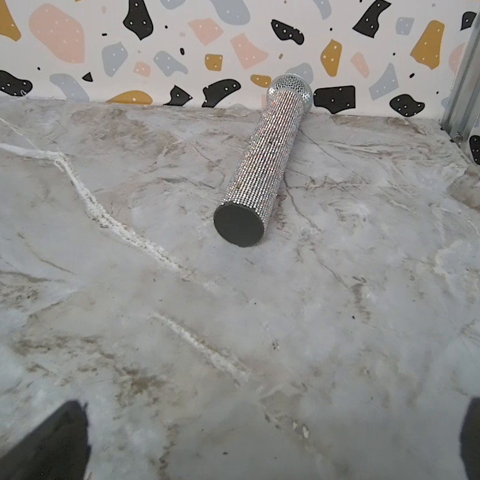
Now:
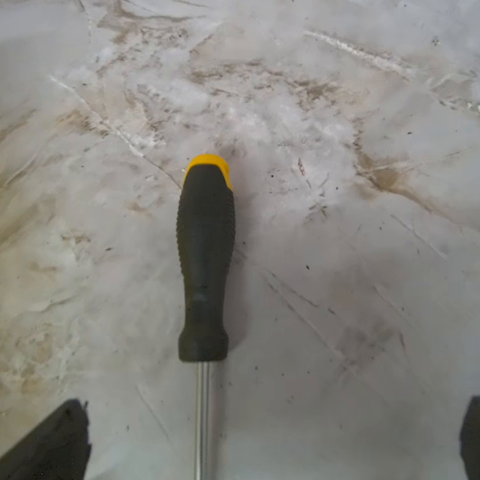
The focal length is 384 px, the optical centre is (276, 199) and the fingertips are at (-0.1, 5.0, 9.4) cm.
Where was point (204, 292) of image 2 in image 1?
out of view
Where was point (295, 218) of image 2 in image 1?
out of view
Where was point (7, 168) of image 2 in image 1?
out of view
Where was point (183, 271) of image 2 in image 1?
out of view
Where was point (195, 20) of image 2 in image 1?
[51, 283]
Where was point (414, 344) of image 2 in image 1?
out of view
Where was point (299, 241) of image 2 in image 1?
out of view
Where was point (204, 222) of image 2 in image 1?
out of view
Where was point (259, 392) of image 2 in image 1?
out of view
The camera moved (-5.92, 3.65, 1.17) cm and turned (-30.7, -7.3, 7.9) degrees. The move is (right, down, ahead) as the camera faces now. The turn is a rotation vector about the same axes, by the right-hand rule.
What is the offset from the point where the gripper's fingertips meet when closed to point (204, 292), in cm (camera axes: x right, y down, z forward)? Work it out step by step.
Match in image 1: out of view, so can't triangulate
Depth ≈ 15.9 cm
Right of the camera ≈ -3.0 cm
Down from the camera ≈ 3.6 cm
From the fingertips = (right, down, depth) - fingertips = (-3.0, 3.6, 15.9) - (-0.1, 5.0, 9.4) = (-2.9, -1.4, 6.5) cm
Would closing now pinch that exact spot? no
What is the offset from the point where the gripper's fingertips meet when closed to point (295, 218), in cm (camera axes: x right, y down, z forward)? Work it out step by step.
Match in image 1: out of view, so can't triangulate
Depth ≈ 18.8 cm
Right of the camera = (x - centre x) · depth / focal length = (295 - 276) · 18.8 / 384 = 0.9 cm
Down from the camera = (y - centre y) · depth / focal length = (218 - 199) · 18.8 / 384 = 0.9 cm
From the fingertips = (right, down, depth) - fingertips = (0.9, 0.9, 18.8) - (-0.1, 5.0, 9.4) = (1.0, -4.1, 9.4) cm
Would closing now pinch that exact spot? no
